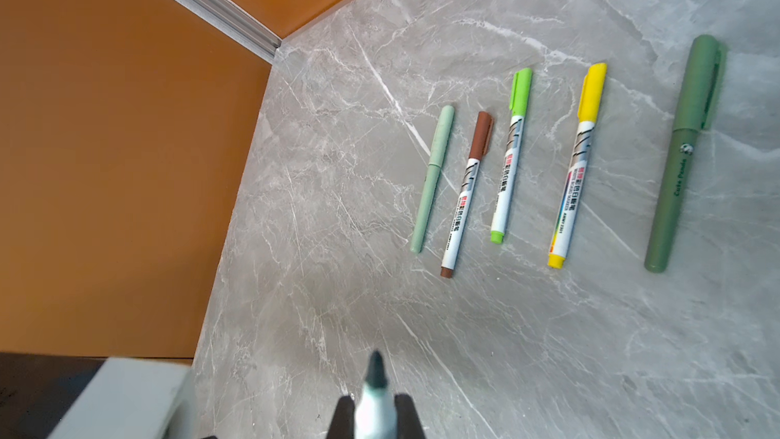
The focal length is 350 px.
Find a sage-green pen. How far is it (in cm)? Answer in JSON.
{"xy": [432, 178], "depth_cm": 33.6}
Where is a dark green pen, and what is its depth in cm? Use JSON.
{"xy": [682, 157], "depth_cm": 20.4}
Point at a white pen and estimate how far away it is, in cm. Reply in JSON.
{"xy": [373, 432], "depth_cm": 7.6}
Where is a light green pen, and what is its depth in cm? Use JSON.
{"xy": [509, 157], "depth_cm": 28.2}
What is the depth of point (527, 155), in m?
0.283
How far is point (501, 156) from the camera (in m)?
0.299
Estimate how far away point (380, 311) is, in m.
0.346
